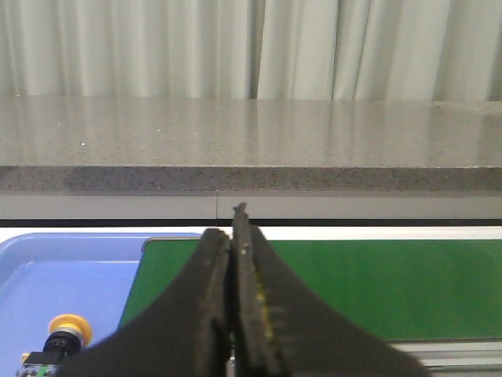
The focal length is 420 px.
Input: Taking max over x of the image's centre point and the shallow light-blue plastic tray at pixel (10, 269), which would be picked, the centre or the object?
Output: The centre.
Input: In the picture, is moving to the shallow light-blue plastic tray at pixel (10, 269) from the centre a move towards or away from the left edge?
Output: Towards.
